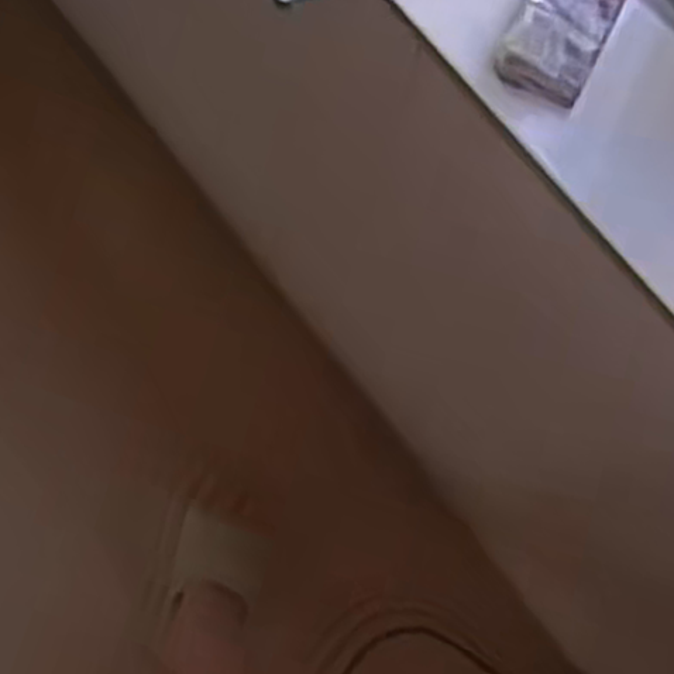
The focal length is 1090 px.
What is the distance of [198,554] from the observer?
120.2cm

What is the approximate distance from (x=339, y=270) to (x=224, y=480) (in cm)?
29.0

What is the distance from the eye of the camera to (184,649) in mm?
1195

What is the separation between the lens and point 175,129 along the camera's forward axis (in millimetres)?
1391

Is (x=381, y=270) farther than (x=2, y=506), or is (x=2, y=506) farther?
(x=2, y=506)

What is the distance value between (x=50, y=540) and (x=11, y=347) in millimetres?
265

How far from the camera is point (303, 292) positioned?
1.374 m

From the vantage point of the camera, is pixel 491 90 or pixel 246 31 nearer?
pixel 491 90

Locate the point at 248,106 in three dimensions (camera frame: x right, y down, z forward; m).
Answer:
(-0.107, -0.280, 1.305)

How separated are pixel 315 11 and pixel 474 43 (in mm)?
710

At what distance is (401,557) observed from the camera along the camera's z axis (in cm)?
120.1

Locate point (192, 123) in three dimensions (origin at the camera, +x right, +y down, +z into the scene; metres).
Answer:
(-0.184, -0.272, 1.366)

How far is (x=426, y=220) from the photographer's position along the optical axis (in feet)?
3.948

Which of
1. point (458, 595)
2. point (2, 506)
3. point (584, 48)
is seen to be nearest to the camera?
point (584, 48)

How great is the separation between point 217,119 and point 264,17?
0.167 metres

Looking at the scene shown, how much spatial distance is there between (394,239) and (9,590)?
2.235 ft

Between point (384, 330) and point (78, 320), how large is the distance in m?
0.424

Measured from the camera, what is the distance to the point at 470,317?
46.95 inches

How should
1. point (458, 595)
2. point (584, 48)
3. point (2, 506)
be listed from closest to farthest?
1. point (584, 48)
2. point (458, 595)
3. point (2, 506)

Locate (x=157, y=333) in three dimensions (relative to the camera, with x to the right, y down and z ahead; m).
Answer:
(-0.246, -0.005, 1.482)

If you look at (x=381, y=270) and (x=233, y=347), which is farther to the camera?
(x=233, y=347)

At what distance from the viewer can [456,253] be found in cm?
118.9

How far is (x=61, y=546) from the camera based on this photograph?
4.768 ft
